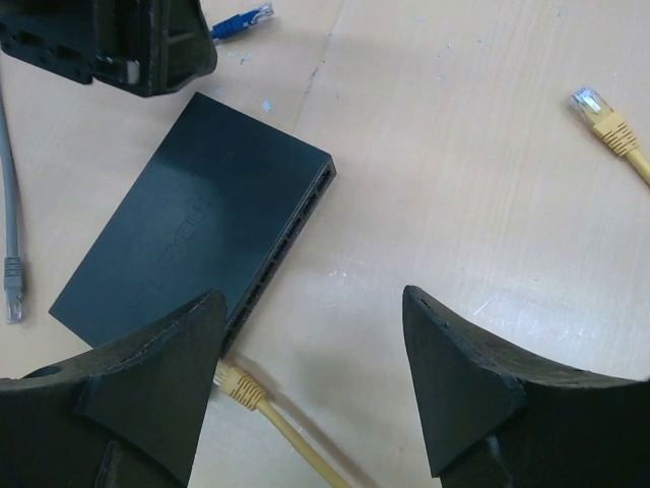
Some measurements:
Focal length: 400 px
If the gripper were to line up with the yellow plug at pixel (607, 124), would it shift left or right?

It's right for the yellow plug at pixel (607, 124).

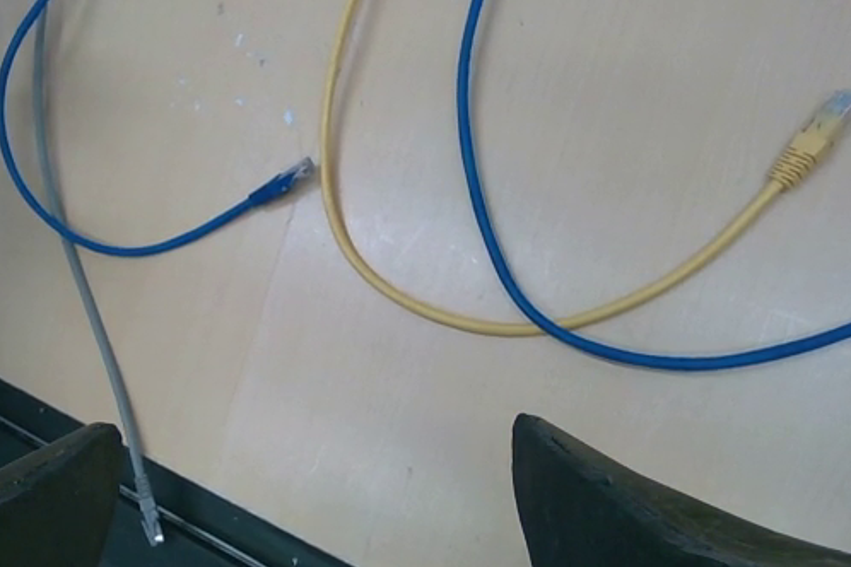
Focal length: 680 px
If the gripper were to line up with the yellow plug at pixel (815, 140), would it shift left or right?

It's right for the yellow plug at pixel (815, 140).

